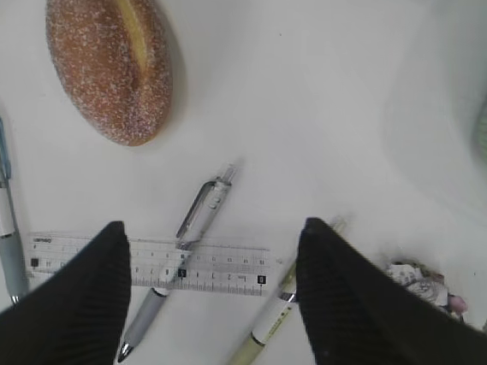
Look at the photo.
In the wrist-mounted camera's frame, is an up or a down shift needed to point at the ruler at pixel (154, 263)? down
Say whether the ruler at pixel (154, 263) is left of the gripper. Write 1 for yes and 0 for no. 1
How much farther forward along the gripper's pointing direction is the ruler at pixel (154, 263) than the fingertips? Roughly is fine. 12 cm
